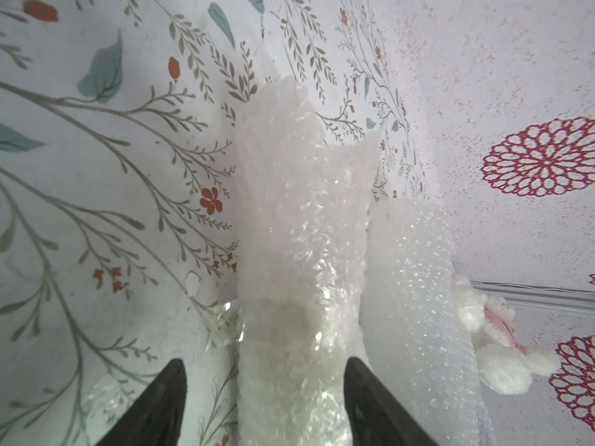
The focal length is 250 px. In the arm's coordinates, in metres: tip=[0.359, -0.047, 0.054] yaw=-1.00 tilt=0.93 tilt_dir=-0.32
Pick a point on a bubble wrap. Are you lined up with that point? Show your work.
Bubble wrap: at (310, 248)
Where the gripper would land if lowered vertically: (202, 338)
Gap right in the picture: about 0.024 m
Gap up in the picture: about 0.041 m
Picture right, in the arm's axes = (cos(yaw), sin(yaw)) = (cos(-1.00), sin(-1.00)) = (0.540, -0.841)
Picture up, in the arm's axes = (-sin(yaw), cos(yaw)) = (0.841, 0.540)
Move = gap right * picture right + gap up * picture up = 0.024 * (0.540, -0.841) + 0.041 * (0.841, 0.540) = (0.047, 0.002) m
Target = tip + move = (0.359, -0.047) + (0.047, 0.002) = (0.406, -0.045) m
Distance to move = sqrt(0.047^2 + 0.002^2) = 0.047 m
Lined up (within 0.02 m)? 0.047 >= 0.02, so no
